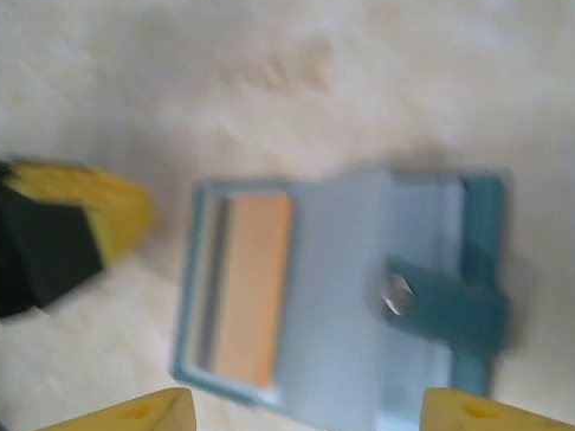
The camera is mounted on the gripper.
the surface at x=149, y=388 observed depth:
26.2 cm
the surface at x=98, y=24 camera depth:
37.9 cm
camera depth of the surface at x=59, y=358:
33.0 cm
camera range to the surface at x=542, y=291:
14.6 cm
the surface at x=236, y=396 ↔ the surface at x=59, y=358 distance:
18.3 cm
nearer item, the surface at x=497, y=175 vs the surface at x=236, y=396:
the surface at x=497, y=175
